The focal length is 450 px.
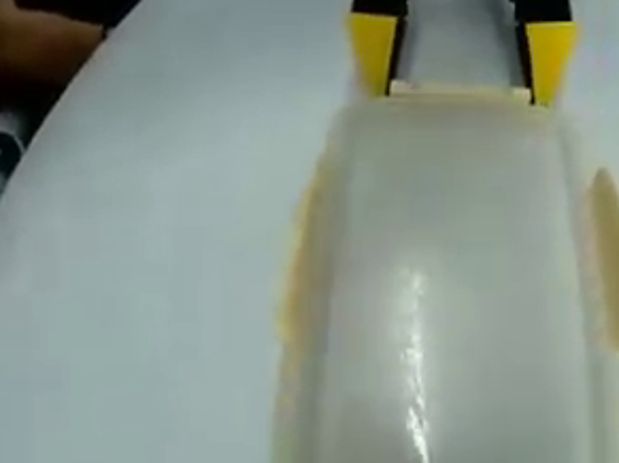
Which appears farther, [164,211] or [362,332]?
[164,211]

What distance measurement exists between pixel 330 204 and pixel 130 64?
24.2 cm

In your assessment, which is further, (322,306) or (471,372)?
(322,306)

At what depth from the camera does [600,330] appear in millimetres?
123

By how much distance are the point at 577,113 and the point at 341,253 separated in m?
0.138

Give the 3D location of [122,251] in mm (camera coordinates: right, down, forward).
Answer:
(-88, 5, 197)

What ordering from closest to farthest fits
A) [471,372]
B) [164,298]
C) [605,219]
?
1. [471,372]
2. [605,219]
3. [164,298]

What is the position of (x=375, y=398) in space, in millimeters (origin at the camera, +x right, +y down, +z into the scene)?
(19, 50, 128)

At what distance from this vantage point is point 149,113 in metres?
0.258

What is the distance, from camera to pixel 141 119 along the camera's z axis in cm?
25.7

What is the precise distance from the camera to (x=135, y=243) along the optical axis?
19.8 cm

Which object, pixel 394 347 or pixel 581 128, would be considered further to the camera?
pixel 581 128

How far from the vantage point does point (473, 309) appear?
0.134 meters

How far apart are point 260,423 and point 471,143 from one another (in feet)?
0.439

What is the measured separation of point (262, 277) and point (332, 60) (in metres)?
0.140

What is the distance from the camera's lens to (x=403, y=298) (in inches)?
5.50

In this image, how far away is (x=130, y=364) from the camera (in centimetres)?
16.3

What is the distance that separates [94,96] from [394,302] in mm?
281

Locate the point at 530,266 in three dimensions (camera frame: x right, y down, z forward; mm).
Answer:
(75, 11, 139)

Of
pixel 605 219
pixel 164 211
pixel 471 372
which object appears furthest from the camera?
pixel 164 211

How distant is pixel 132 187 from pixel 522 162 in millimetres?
185

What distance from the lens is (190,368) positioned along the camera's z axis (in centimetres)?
15.5

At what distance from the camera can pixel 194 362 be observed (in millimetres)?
156
